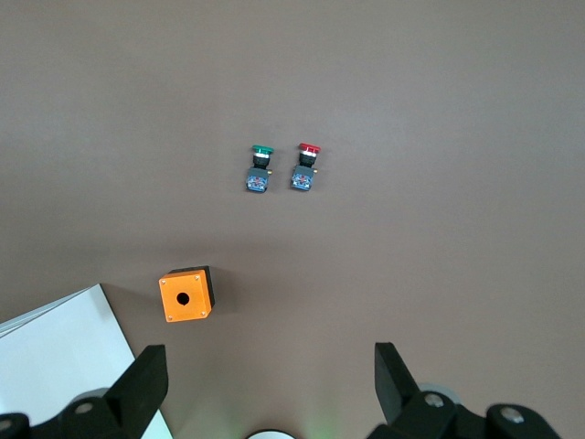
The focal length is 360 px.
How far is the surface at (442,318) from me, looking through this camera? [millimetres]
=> about 668 millimetres
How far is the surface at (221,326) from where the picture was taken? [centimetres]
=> about 68 centimetres
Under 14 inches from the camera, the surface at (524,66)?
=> nope
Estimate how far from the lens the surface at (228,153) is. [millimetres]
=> about 632 millimetres
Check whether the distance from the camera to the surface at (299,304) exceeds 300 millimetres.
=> yep
